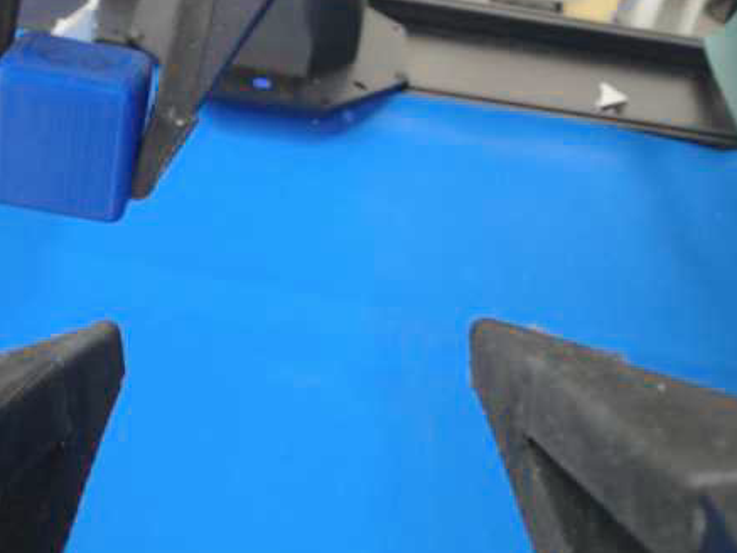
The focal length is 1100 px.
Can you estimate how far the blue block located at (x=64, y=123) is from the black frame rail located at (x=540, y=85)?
63.9 cm
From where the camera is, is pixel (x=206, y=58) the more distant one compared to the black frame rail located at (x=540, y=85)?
no
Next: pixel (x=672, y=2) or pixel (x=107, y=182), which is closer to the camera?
pixel (x=107, y=182)
